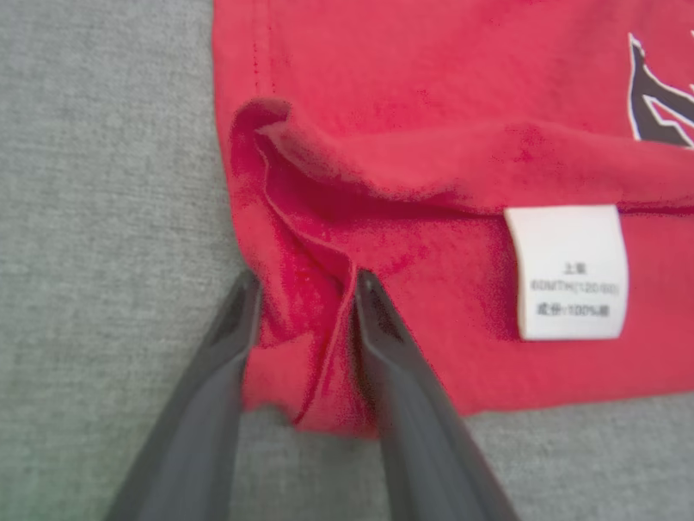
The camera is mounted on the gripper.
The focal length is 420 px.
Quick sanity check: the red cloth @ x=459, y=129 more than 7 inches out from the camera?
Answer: no
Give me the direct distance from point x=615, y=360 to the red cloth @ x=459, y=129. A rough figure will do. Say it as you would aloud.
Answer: three inches
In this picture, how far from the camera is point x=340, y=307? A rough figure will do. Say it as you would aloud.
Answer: four inches
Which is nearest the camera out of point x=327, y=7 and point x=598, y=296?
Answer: point x=598, y=296
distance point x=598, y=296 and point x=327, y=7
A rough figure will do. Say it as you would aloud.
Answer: five inches
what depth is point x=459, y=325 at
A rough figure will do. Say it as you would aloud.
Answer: four inches
